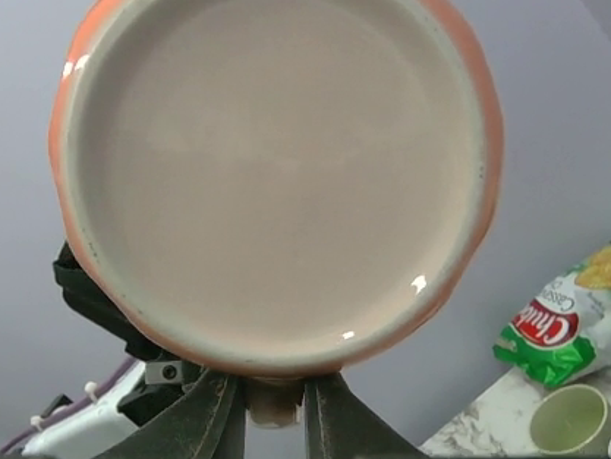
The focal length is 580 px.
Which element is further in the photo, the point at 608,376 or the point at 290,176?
the point at 608,376

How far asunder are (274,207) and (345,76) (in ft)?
0.077

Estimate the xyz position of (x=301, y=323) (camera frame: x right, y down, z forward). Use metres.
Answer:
(-0.001, 0.017, 0.101)

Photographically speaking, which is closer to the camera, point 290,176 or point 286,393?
point 290,176

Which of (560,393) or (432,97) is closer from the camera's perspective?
(432,97)

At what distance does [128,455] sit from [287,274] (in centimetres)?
3.9

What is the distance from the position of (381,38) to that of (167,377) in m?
0.299

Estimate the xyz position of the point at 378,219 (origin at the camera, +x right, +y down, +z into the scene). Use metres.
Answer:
(0.012, -0.002, 0.098)

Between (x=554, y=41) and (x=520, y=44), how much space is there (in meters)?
0.047

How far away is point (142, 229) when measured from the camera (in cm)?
9.6

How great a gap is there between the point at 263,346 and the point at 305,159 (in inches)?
1.34

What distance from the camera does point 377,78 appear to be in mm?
94

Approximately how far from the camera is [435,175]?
9.8 centimetres

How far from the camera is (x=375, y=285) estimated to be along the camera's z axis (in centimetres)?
10.0

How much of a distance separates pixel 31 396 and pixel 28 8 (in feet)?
1.692

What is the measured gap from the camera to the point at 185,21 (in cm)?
9.0

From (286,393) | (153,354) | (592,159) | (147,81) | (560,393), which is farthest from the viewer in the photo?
(592,159)

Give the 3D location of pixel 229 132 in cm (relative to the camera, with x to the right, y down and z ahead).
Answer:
(-1.2, -1.5, 9.3)

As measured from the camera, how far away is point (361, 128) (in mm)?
95

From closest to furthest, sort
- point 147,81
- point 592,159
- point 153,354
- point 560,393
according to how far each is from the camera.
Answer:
point 147,81
point 153,354
point 560,393
point 592,159

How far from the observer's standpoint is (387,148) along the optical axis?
96mm

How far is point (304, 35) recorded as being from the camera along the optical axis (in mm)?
92

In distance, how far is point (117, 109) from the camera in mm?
92
